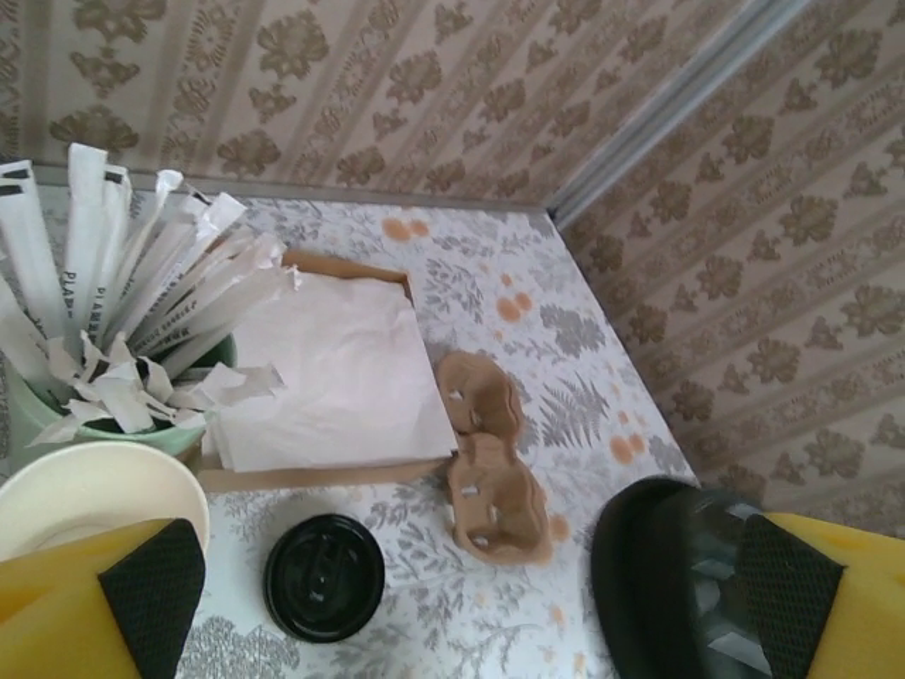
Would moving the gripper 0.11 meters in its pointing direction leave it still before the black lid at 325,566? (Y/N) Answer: Y
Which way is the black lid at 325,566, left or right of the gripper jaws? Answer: It's left for the black lid at 325,566.
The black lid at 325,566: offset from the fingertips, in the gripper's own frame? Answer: The gripper should go 0.104 meters to the left, 0.269 meters down and 0.234 meters forward.
